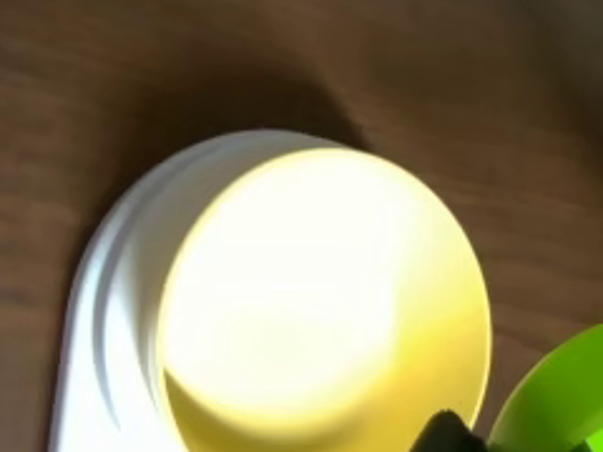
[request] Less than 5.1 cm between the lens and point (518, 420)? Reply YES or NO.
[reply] NO
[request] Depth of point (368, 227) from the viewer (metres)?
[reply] 0.301 m
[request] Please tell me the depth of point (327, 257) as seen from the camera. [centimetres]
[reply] 30.6 cm
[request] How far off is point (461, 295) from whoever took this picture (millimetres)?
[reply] 294 mm
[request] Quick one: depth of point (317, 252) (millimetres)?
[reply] 305 mm
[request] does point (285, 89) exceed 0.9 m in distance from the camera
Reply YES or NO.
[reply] NO
